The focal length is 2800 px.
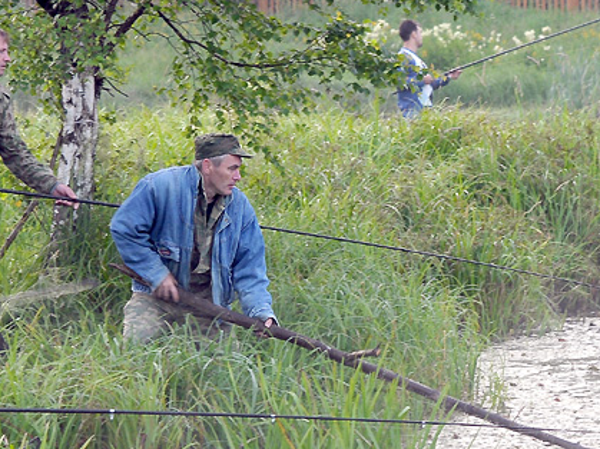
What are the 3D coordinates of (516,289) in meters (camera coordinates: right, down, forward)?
(1.21, 0.36, 15.60)

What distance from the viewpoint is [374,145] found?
17.3m

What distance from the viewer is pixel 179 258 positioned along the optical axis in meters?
10.8

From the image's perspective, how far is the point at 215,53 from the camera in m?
12.7

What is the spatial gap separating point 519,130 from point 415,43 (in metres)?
1.88

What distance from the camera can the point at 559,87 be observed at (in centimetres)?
2449

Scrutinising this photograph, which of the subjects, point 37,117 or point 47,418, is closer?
point 47,418

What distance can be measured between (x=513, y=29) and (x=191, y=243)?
36473 mm

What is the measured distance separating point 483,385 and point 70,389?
4031 millimetres

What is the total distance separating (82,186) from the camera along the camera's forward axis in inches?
517

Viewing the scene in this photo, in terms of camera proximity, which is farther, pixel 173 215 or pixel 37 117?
pixel 37 117

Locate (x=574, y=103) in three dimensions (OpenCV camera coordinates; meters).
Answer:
(2.49, -1.09, 25.28)

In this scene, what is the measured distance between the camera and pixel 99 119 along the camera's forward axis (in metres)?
13.7

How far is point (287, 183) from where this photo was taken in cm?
1522

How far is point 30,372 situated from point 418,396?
2166mm

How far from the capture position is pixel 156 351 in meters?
10.1

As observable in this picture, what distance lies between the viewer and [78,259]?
12.7m

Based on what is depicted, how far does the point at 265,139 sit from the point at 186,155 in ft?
6.44

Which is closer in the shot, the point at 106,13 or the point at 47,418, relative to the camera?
the point at 47,418

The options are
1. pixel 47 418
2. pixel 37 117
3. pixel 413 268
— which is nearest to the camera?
pixel 47 418

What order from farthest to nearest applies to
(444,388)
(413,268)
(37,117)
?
(37,117) → (413,268) → (444,388)

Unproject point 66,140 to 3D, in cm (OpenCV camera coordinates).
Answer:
(-108, -39, 1297)

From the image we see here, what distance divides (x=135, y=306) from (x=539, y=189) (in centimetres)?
686
